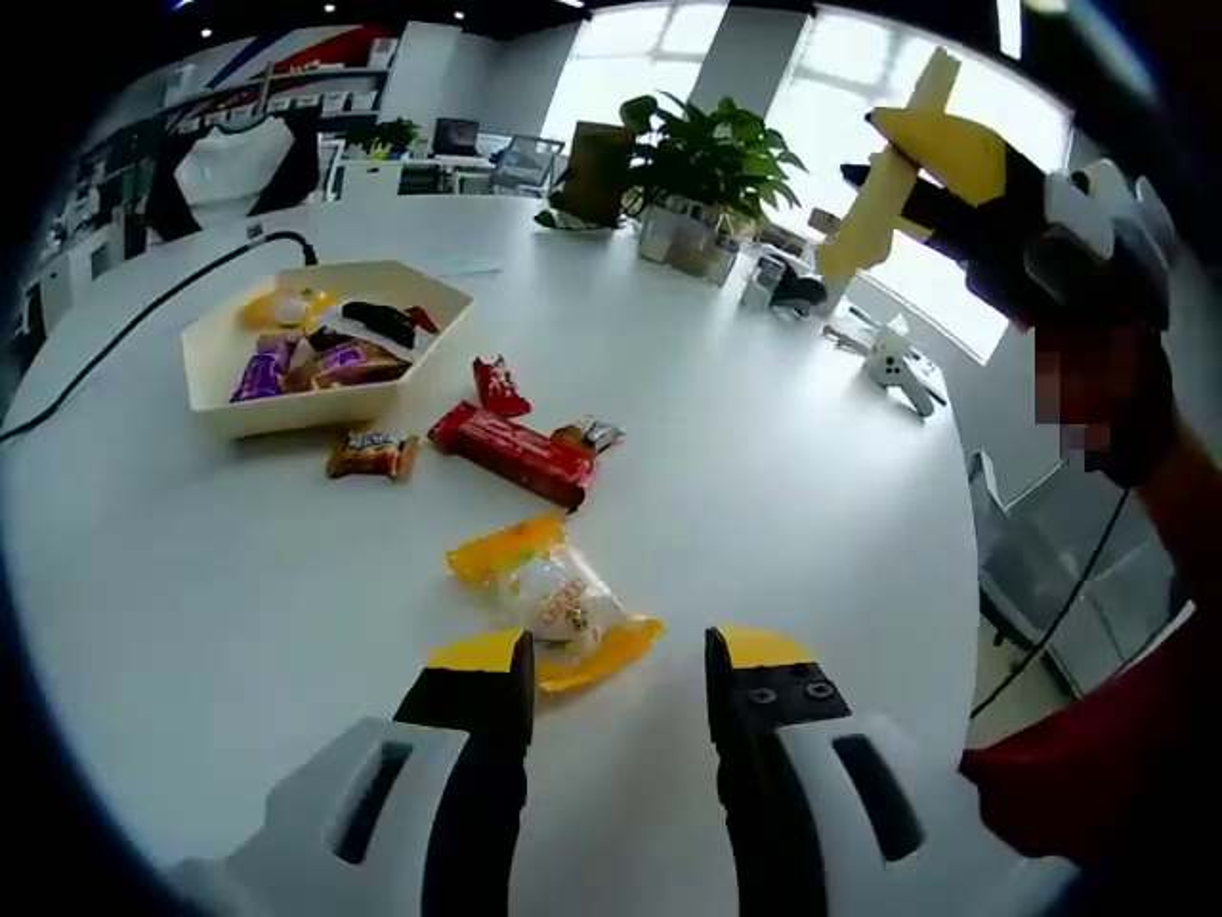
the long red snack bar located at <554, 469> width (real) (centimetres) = 3
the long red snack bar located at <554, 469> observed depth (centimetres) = 18
